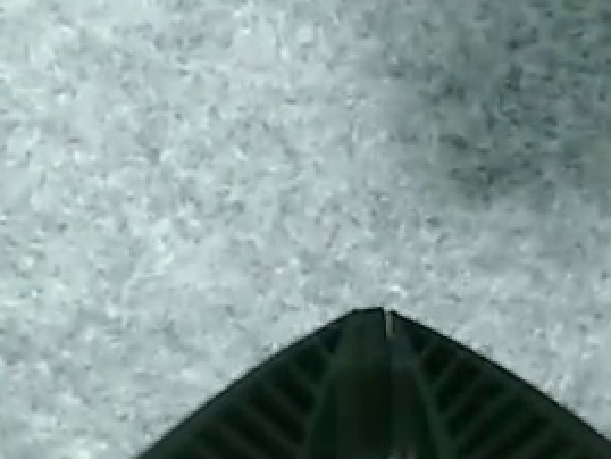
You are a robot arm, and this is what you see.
**Quick one: depth of pixel 69,10, in mm? Roughly is fine.**
137 millimetres

**Say the depth of pixel 464,312. Measure in mm. Roughly is fine.**
151 millimetres

**How far into the scene is pixel 148,414, counting from the camera, in mm? Roughly is fine.**
165 millimetres

**I'm trying to figure out if pixel 67,416 or pixel 105,101 is closer to the camera. Which?**
pixel 105,101

**Work out how far pixel 464,312 is from pixel 105,101. Measure in mm. Roughly is fine.**
59 millimetres

**camera to pixel 214,121 distance pls
Measure in mm. Roughly is fine.**
142 millimetres

**Estimate, in the real 3D scene, the distance from pixel 148,414 to pixel 214,121. Measure in mm. Roughly is fine.**
50 millimetres

